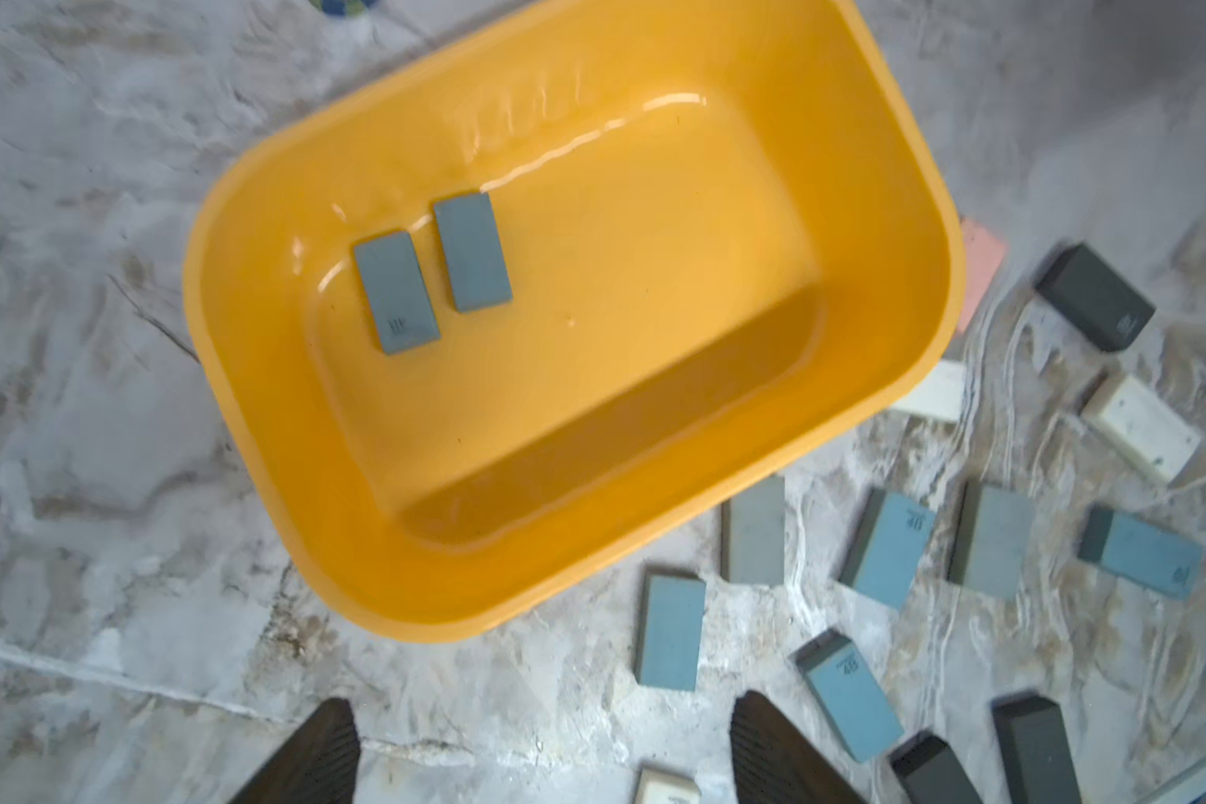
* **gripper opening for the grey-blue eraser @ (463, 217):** 2.4 centimetres
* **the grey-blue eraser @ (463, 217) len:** 4.6 centimetres
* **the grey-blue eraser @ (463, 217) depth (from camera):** 22.1 centimetres
